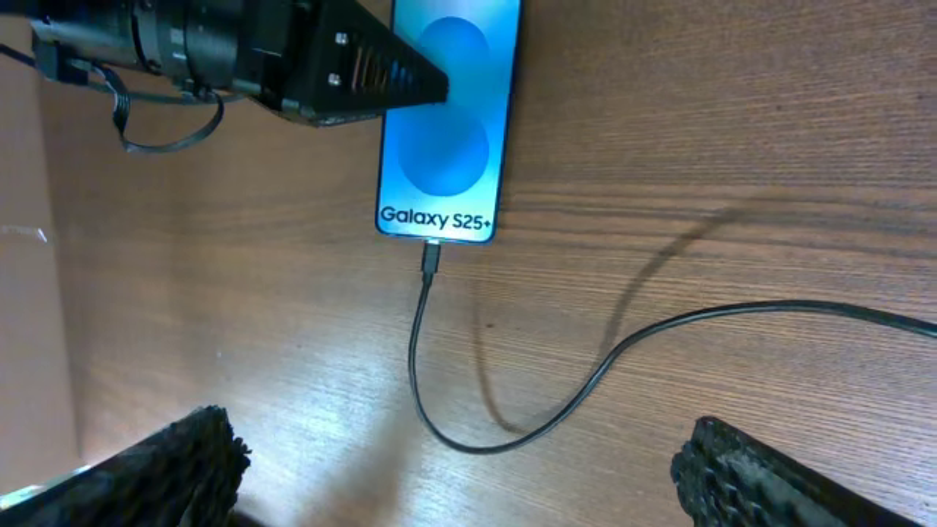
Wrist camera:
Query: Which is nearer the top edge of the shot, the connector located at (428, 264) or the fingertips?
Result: the connector located at (428, 264)
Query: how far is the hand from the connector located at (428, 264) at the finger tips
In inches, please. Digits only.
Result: 9.2
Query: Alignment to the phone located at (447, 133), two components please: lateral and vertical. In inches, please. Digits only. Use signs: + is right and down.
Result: -0.5, -0.8
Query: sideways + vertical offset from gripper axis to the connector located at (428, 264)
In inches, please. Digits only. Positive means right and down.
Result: -1.0, 2.6
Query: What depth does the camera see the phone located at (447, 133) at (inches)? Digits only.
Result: 11.7
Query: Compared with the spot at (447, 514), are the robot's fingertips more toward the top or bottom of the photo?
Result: top
